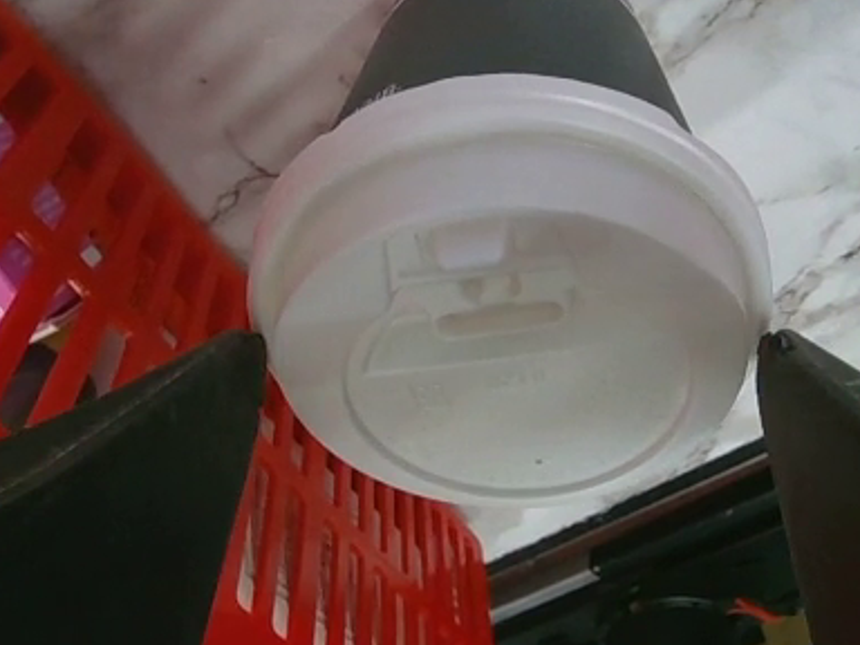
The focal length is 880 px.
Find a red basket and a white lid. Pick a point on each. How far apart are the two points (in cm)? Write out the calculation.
Red basket: at (332, 547), depth ≈ 26.0 cm
White lid: at (511, 298), depth ≈ 13.4 cm
Difference across the image ≈ 10.2 cm
Depth difference = 26.0 - 13.4 = 12.6 cm
Straight-line distance = √(difference across the image² + depth difference²) = √(10.2² + 12.6²) = 16.2 cm
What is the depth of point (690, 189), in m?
0.13
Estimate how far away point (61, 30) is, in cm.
23.1
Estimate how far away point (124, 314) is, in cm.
20.8
